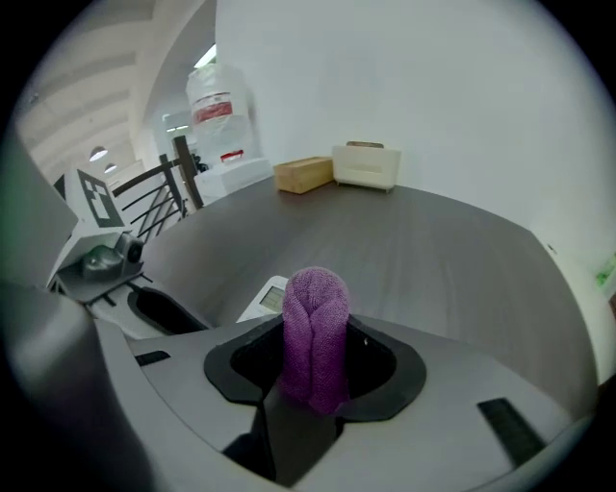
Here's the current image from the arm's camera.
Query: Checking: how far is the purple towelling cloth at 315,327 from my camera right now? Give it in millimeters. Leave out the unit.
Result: 87
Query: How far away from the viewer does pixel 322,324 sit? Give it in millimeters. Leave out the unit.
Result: 86
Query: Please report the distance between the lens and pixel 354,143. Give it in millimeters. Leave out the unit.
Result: 370
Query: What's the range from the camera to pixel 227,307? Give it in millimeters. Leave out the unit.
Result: 156
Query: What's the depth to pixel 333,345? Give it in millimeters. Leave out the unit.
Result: 81
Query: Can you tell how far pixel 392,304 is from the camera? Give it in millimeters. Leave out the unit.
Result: 147
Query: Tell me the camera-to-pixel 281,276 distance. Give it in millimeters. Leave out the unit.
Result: 192
